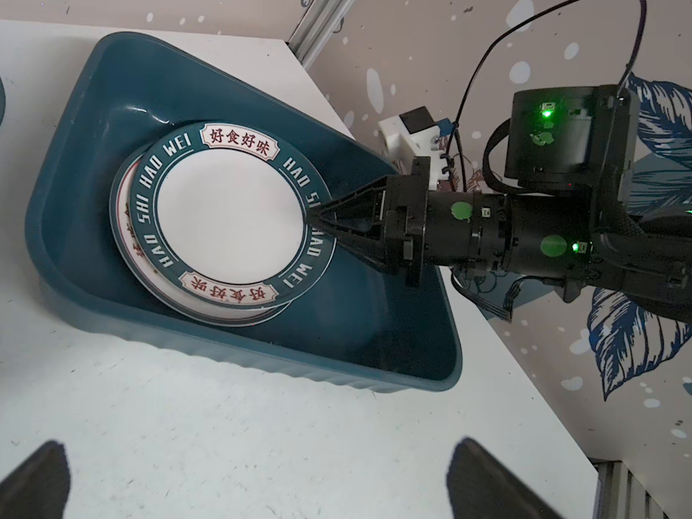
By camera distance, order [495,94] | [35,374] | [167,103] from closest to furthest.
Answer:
[35,374], [167,103], [495,94]

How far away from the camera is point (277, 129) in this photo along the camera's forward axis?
1.323 feet

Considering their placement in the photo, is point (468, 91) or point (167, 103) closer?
point (167, 103)

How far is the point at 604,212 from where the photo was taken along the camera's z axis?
286 millimetres

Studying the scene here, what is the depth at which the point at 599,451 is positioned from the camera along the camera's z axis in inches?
25.55

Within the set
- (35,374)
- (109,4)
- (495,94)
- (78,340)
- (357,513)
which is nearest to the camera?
(35,374)

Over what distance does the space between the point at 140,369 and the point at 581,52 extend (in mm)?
550

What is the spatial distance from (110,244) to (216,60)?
30.9 cm

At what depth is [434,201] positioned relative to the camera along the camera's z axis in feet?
1.074

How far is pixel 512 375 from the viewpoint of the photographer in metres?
0.567

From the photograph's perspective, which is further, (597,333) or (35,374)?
(597,333)

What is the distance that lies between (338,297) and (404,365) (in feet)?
0.274

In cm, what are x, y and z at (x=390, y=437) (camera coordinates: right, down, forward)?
(3.4, 14.6, 38.2)

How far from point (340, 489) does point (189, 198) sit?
248 millimetres

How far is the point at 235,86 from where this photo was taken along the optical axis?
0.358 m

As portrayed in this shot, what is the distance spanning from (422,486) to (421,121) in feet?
0.985

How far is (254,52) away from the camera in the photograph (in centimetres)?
54.6

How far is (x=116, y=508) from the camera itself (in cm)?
21.4

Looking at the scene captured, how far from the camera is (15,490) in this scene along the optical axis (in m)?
0.067

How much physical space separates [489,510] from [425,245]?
0.243m

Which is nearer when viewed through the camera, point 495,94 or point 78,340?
point 78,340

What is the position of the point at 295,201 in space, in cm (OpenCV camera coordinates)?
(-5.1, -5.3, 38.4)

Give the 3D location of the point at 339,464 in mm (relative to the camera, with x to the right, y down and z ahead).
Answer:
(-9, 150, 332)
